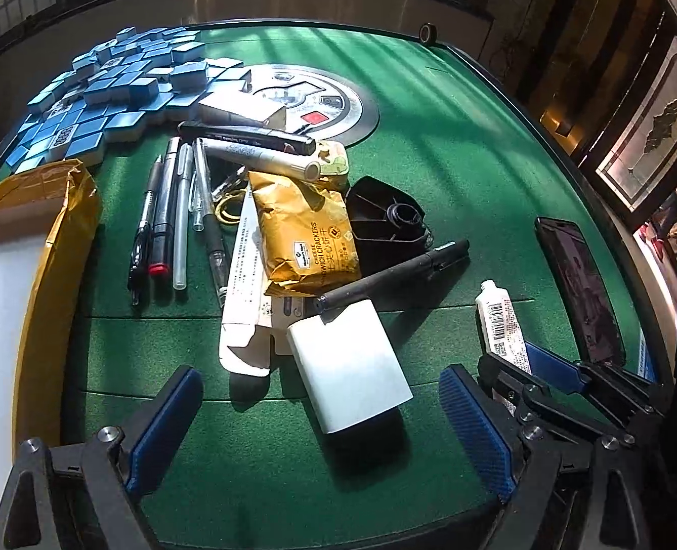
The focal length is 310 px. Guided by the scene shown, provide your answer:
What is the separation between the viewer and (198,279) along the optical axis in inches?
7.58

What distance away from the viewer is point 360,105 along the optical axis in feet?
1.126

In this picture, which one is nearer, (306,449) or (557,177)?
(306,449)

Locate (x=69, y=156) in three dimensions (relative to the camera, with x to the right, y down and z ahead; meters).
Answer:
(-0.264, -0.121, 0.205)

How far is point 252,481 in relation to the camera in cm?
13.5

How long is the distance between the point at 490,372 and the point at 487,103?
49.1 centimetres

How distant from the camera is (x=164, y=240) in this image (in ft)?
0.621

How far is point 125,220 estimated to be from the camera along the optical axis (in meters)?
0.206

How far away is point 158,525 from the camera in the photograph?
4.24 inches

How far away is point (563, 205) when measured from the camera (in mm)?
323

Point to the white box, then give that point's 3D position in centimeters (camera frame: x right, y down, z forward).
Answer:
(350, 368), at (0.6, 4.6, 14.9)

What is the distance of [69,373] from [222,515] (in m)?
0.133

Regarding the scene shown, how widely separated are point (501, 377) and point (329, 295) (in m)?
0.106

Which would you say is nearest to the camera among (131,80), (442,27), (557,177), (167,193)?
(167,193)

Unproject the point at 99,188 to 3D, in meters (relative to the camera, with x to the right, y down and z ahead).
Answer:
(-0.220, -0.083, 0.220)

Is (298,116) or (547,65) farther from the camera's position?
(547,65)

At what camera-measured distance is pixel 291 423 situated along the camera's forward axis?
6.18 inches

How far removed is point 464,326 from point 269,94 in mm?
332
